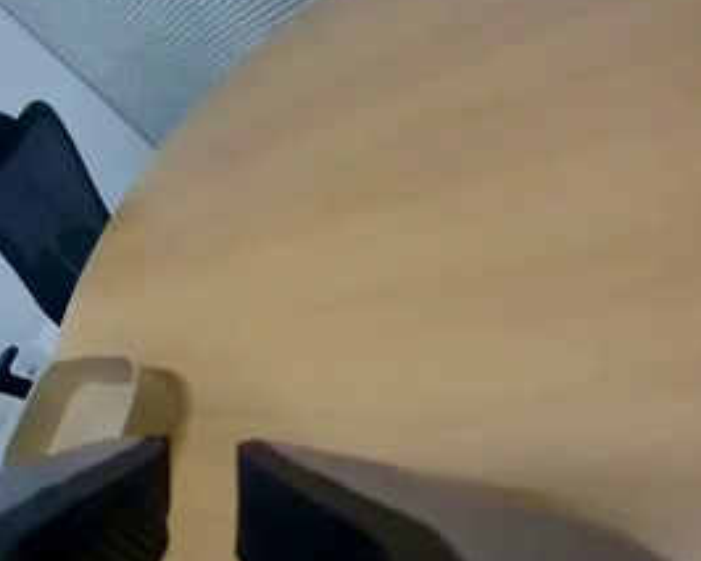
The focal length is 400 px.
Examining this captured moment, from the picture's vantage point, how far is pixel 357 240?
0.980 feet

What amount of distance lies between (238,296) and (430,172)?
0.587 ft

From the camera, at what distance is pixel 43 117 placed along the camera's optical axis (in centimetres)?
66.4

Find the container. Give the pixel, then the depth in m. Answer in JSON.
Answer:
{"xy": [96, 401], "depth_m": 0.328}

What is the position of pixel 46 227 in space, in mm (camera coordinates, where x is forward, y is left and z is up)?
(837, 789, 136)

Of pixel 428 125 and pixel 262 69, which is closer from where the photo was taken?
pixel 428 125

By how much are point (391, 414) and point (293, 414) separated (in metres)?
0.06

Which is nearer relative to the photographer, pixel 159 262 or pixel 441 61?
pixel 441 61

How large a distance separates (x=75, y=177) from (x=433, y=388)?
0.90 m

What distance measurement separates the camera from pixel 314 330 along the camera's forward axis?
270mm

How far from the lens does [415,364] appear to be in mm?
226

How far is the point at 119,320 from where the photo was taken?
39.4 cm

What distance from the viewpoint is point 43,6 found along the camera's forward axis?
1.01 m

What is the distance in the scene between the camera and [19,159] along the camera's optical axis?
0.73 m

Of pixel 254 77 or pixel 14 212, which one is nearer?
pixel 254 77

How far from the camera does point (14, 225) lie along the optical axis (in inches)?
33.10

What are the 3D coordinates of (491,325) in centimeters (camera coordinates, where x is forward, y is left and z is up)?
(22.0, -7.4, -2.3)

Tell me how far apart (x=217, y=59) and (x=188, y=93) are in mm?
248
